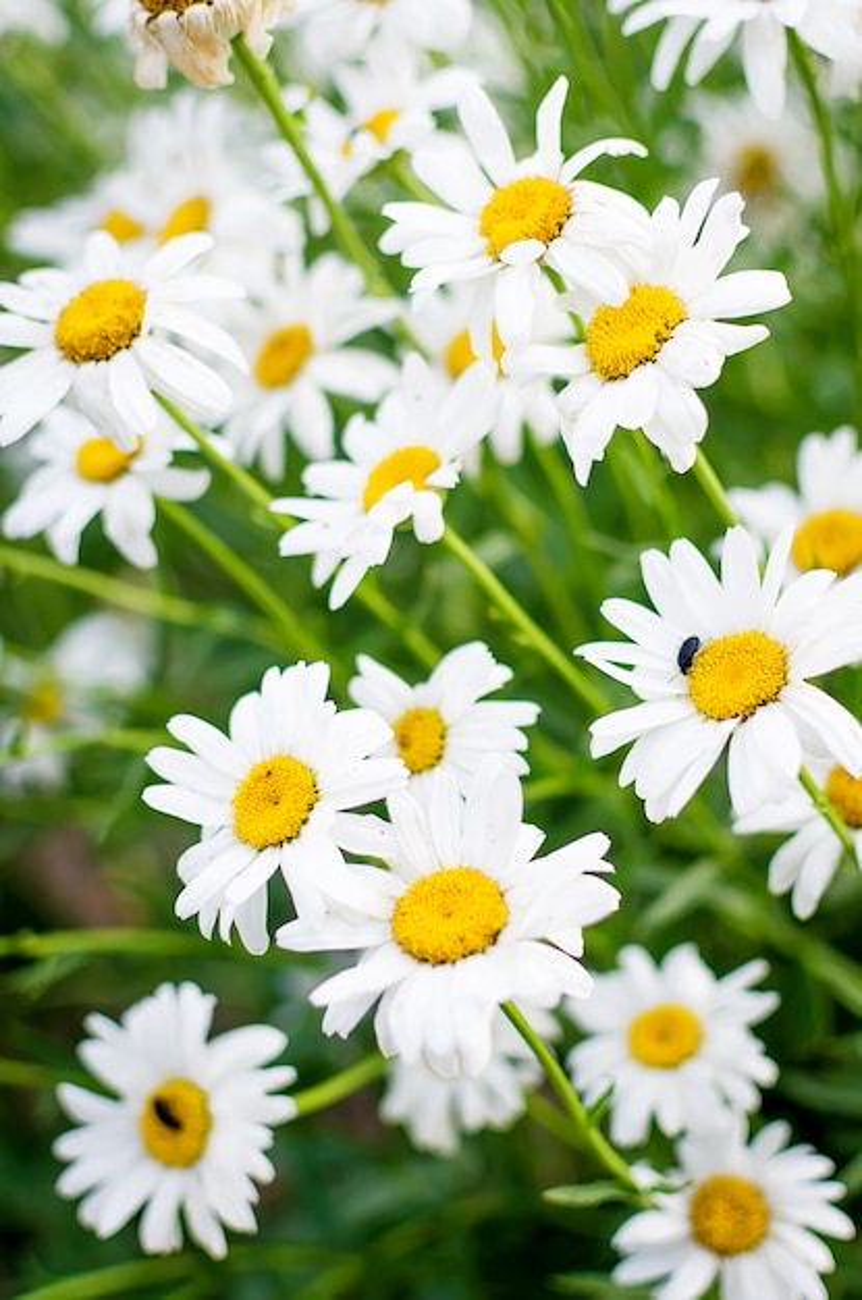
width (the yellow pollen disc located at (449, 916))	0.016 meters.
grip width for the daisy flower located at (460, 923)	0.044 meters.
